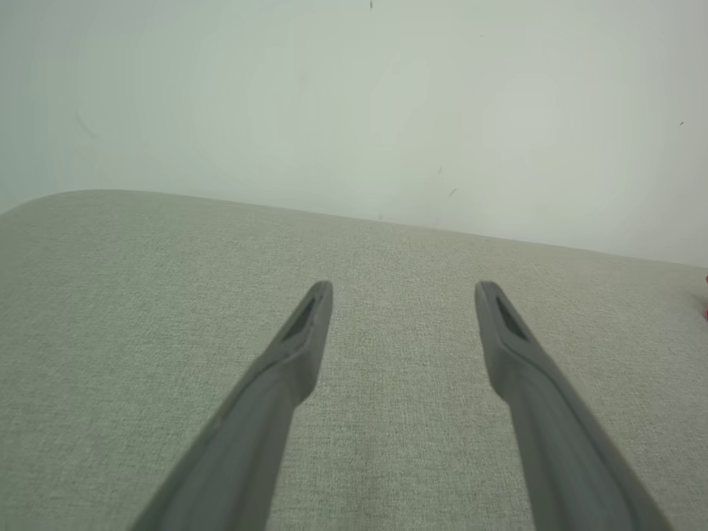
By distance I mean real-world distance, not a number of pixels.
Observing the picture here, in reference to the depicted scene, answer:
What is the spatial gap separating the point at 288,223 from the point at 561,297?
294 millimetres

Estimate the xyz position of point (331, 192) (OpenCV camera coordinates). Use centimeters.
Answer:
(-3.7, -12.0, 58.9)

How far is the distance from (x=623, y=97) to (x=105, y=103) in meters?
0.78

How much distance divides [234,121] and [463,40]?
348 mm

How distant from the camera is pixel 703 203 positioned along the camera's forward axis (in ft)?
2.00

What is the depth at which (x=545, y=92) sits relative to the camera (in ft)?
1.67

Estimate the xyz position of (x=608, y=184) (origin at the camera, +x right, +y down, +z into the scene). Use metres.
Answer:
(0.461, -0.147, 0.588)

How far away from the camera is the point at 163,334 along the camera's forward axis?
0.804ft

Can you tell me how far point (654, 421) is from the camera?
223mm

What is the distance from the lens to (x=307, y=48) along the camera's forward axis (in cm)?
48.4

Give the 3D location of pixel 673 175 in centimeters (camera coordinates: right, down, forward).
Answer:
(59.4, -16.7, 58.0)

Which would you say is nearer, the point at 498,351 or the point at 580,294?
the point at 498,351

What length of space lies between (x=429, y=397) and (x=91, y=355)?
0.21 metres

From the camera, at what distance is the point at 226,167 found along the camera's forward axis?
0.57m

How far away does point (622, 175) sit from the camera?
1.897ft

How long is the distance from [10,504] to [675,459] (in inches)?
14.24

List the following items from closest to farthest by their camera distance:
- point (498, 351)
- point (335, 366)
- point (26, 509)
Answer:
point (498, 351) → point (26, 509) → point (335, 366)

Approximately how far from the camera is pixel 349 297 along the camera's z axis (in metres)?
0.29

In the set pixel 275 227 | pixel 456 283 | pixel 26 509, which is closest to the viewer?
pixel 26 509

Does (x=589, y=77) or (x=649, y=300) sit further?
(x=589, y=77)

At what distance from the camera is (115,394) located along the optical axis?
0.684ft

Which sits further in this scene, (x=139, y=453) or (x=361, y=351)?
(x=361, y=351)

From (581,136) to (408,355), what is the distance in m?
0.53
